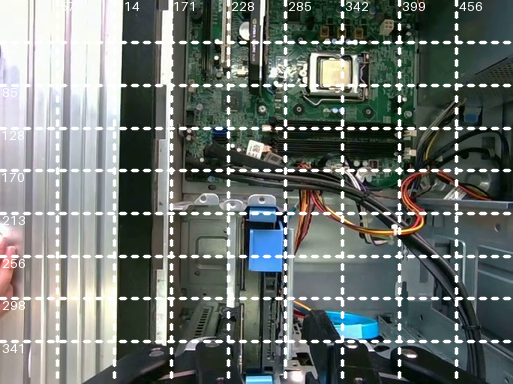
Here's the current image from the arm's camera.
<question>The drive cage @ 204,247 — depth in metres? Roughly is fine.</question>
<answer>0.35m</answer>
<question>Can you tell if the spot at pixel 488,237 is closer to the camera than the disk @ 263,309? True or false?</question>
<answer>False</answer>
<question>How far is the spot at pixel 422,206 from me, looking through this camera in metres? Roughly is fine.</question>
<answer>0.32m</answer>
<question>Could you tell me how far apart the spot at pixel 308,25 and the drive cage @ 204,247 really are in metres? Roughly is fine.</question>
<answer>0.26m</answer>
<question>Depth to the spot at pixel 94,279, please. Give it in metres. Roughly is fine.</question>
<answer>0.35m</answer>
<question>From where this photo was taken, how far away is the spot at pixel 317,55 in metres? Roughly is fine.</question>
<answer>0.33m</answer>
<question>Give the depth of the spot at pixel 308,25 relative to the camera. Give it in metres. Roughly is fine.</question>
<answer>0.33m</answer>
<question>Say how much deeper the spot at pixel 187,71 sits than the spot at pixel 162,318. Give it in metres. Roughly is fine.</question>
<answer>0.15m</answer>
